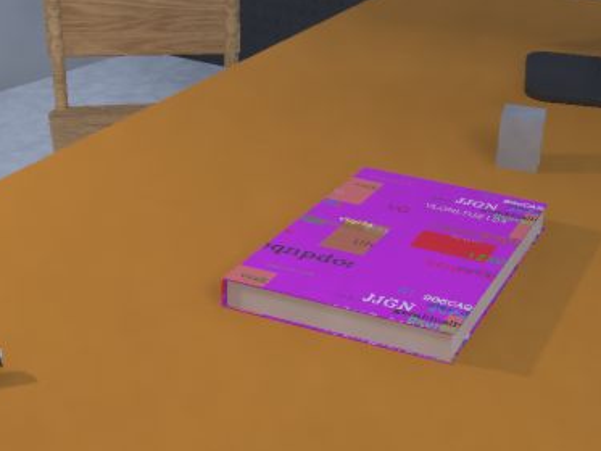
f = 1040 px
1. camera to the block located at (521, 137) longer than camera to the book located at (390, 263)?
Yes
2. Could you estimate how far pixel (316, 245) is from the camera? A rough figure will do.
25 inches
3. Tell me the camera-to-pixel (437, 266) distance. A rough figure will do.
24 inches
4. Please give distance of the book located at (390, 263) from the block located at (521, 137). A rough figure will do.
10 inches
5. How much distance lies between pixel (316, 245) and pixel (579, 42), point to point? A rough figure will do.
28 inches
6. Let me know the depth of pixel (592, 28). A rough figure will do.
52 inches
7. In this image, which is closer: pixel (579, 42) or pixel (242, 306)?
Pixel (242, 306)
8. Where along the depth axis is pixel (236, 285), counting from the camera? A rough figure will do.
24 inches
